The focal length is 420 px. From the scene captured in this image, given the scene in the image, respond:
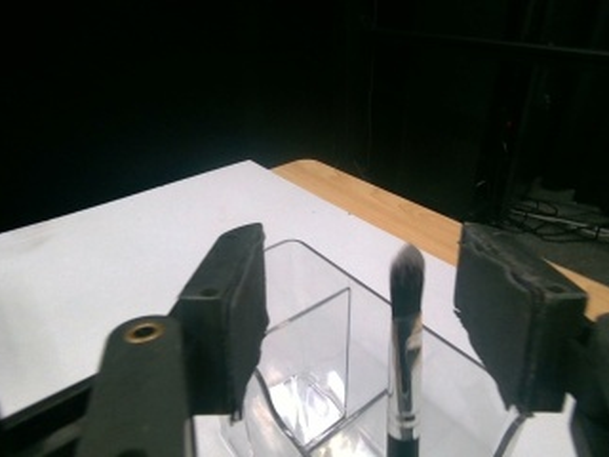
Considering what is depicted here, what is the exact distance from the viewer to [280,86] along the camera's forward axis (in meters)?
0.897

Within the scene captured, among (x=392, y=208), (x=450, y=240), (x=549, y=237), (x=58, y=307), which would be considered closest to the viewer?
(x=58, y=307)

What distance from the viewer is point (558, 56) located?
0.904m

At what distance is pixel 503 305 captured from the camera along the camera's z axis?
7.5 cm

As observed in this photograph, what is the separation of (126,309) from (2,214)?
15.69 inches

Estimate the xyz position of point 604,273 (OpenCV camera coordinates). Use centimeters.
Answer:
(107.4, 16.1, 142.2)

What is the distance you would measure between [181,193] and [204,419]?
0.315 metres

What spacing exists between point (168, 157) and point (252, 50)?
269 millimetres

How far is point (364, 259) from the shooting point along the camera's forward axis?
373mm

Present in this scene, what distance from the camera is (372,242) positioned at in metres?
0.396

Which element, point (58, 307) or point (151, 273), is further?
point (151, 273)

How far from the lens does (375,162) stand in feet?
6.039

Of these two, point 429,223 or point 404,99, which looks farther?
point 404,99

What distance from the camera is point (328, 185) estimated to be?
0.547 metres

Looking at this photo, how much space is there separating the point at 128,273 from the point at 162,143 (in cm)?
42.2

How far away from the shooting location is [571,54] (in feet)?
2.893

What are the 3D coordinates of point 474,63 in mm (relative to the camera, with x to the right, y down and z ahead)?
(591, -571, 1400)

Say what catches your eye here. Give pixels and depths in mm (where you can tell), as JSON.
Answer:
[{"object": "brush", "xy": [404, 322]}, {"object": "organizer", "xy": [303, 379], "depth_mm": 209}]
